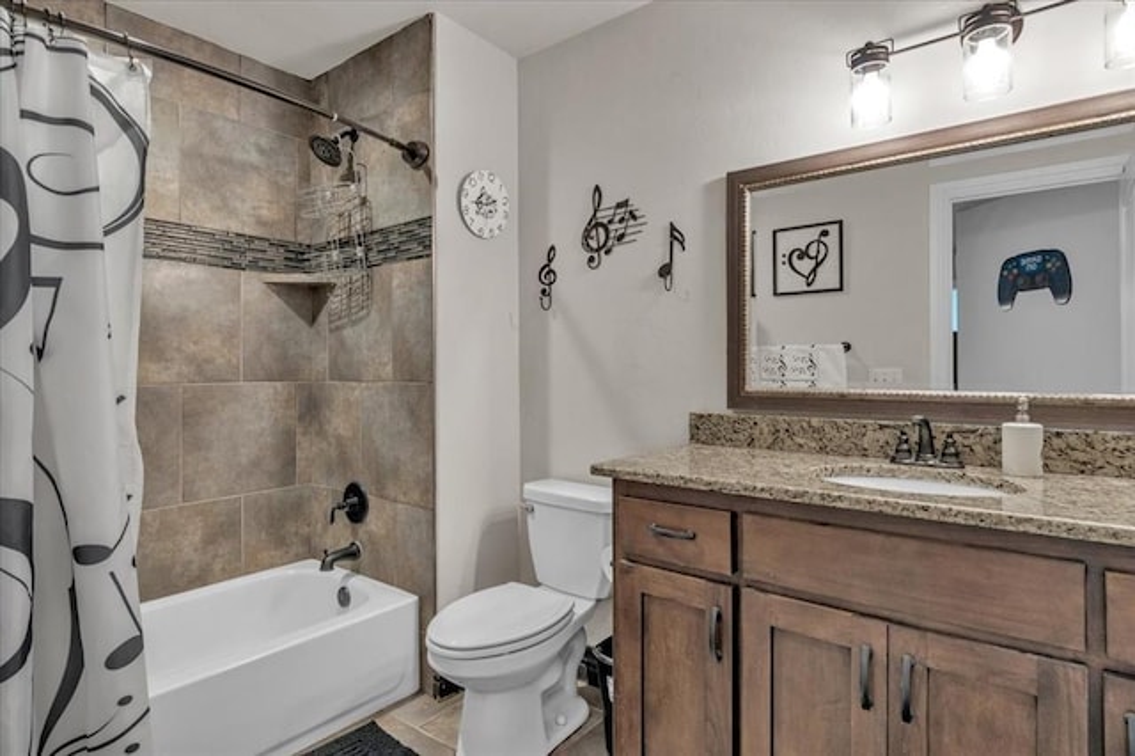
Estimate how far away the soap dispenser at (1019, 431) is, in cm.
137.2
